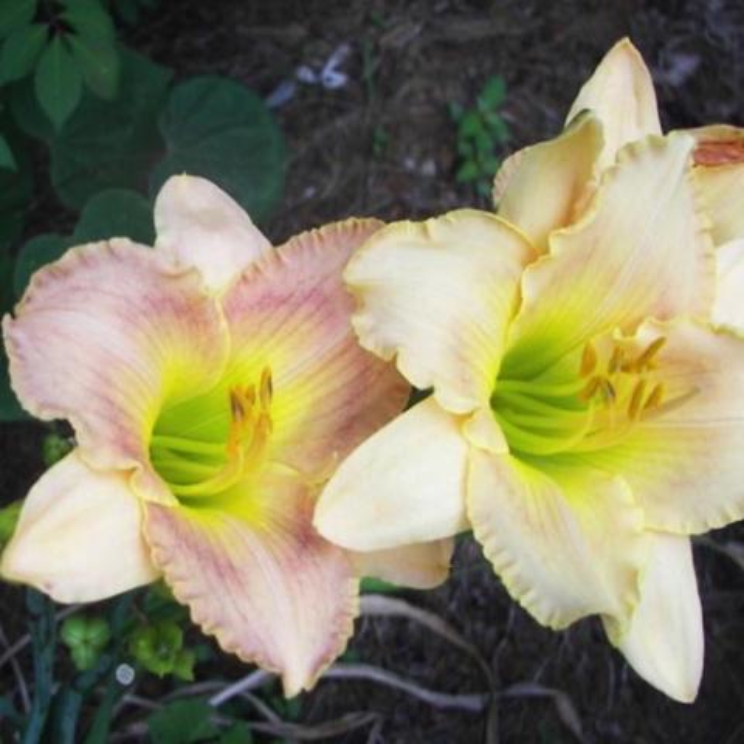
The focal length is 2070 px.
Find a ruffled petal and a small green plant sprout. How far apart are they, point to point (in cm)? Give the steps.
Ruffled petal: pixel (310, 351), depth ≈ 47.5 cm
Small green plant sprout: pixel (481, 137), depth ≈ 97.4 cm
Difference in the image plane ≈ 12.4 cm
Depth difference = 97.4 - 47.5 = 49.9 cm
Straight-line distance = √(difference in the image plane² + depth difference²) = √(12.4² + 49.9²) = 51.4 cm
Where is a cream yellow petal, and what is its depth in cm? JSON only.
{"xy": [619, 259], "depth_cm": 47.9}
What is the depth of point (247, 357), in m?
0.484
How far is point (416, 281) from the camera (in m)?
0.456
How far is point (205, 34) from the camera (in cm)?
97.4
